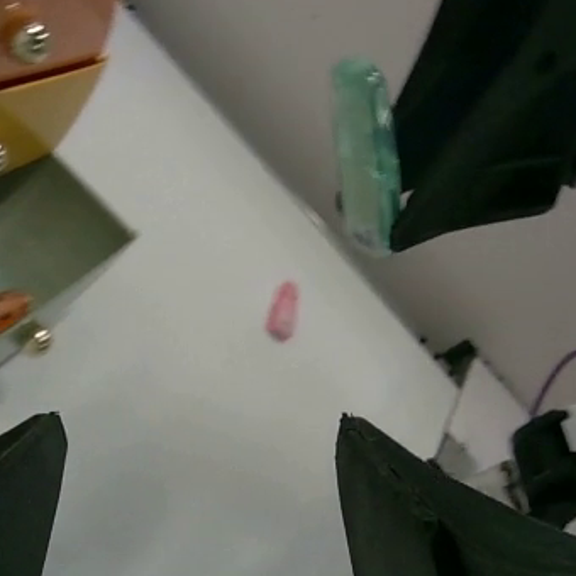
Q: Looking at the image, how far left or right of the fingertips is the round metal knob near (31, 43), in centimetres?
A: Left 8 centimetres.
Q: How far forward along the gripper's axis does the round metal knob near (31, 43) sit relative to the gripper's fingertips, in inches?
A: 9 inches.
